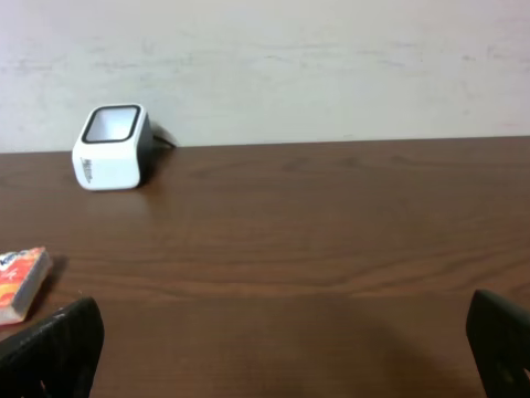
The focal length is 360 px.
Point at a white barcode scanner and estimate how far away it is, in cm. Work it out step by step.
Pixel: (113, 147)
Edges: (74, 147), (151, 147)
Size in the image = 151 - 74 = 77 px
True size ≈ 10.2 cm
Distance from the camera = focal length · true size / size in the image = 360 · 10.2 / 77 = 47.7 cm
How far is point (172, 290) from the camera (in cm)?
33.2
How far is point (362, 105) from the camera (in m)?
0.58
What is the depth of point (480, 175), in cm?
48.9
